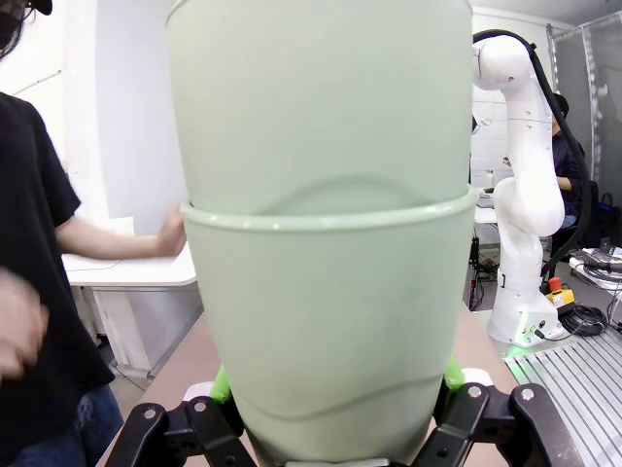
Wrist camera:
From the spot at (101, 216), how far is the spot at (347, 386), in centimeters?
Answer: Straight line: 190.4cm.
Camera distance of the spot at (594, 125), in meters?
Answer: 2.610m from the camera.
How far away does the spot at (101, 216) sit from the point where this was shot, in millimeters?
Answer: About 1616mm from the camera.
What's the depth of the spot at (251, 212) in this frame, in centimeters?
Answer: Approximately 6.9cm.
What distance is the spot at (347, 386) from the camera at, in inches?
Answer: About 3.1in.
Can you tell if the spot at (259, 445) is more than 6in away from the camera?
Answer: No.
